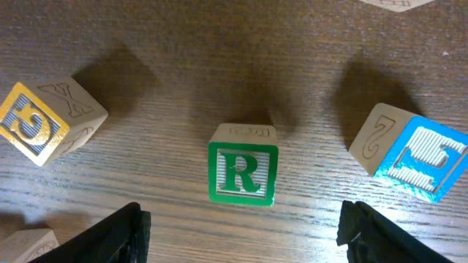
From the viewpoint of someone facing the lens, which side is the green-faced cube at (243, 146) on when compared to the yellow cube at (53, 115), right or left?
Left.

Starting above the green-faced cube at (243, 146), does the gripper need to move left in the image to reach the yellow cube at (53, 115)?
Yes.

